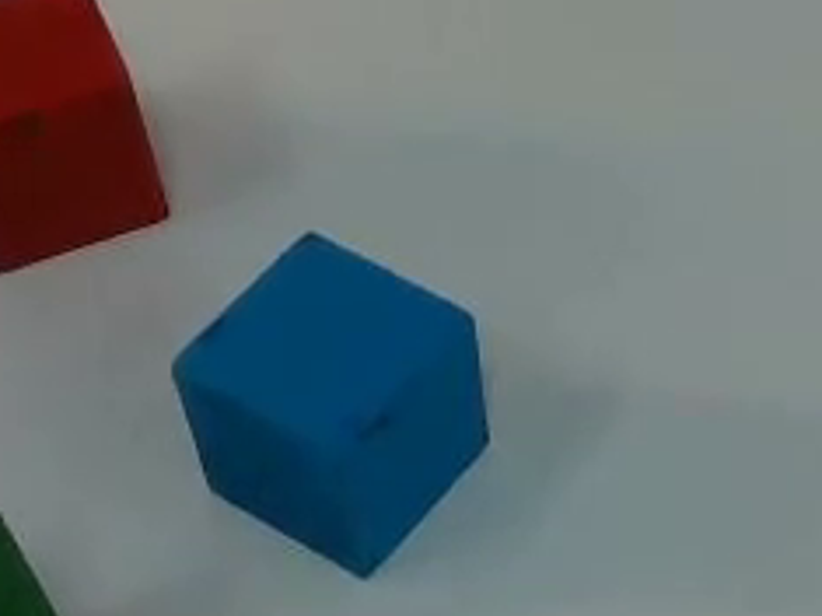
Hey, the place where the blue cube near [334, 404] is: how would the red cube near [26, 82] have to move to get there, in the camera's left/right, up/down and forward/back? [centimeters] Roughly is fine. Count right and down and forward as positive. [8, 8, -6]
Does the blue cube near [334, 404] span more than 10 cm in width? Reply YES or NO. NO.
